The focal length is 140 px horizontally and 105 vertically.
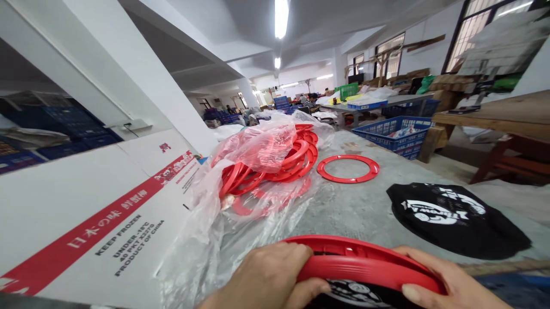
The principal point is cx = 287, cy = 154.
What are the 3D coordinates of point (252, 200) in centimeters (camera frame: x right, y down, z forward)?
(-15.1, 26.3, 58.3)

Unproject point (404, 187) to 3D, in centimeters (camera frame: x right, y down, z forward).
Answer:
(44.7, 16.7, 51.6)

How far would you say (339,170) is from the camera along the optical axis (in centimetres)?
70.5

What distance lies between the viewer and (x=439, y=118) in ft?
3.765

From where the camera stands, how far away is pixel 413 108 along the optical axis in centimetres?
268.7

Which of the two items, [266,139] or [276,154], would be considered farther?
[266,139]

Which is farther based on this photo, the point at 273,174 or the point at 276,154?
the point at 273,174

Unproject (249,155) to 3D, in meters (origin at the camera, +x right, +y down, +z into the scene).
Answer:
(-0.187, 0.006, 0.658)

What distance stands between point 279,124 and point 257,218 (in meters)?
0.702

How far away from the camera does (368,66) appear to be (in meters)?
4.344

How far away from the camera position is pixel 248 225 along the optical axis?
47.8 centimetres

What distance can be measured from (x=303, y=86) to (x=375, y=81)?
286.5cm

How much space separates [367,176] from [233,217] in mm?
630

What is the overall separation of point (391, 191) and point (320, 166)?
34.1 cm

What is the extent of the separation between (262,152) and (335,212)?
0.442m

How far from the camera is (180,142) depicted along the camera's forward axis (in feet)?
2.079

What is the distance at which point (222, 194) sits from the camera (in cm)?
57.8

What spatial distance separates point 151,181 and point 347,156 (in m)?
0.884

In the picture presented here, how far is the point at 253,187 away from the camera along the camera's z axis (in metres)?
0.645

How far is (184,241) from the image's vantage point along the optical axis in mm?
396
